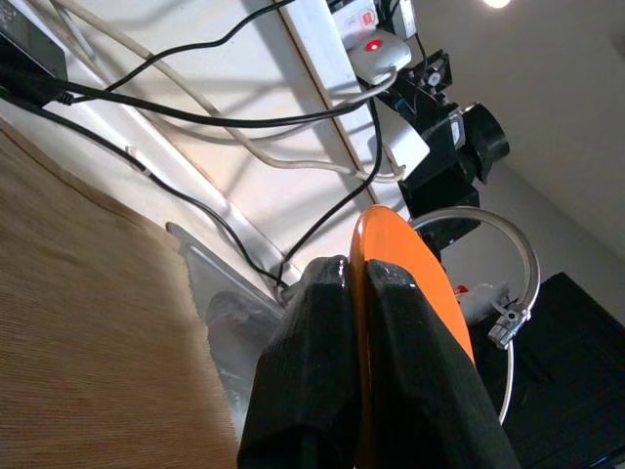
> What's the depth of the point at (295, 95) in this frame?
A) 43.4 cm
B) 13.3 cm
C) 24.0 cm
A
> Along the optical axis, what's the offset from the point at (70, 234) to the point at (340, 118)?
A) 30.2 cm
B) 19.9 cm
B
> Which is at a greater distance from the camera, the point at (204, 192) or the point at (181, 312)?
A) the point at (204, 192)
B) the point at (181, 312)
A
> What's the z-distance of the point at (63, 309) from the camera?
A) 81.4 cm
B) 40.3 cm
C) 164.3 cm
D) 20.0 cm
D
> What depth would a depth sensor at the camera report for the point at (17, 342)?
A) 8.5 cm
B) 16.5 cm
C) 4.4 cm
B
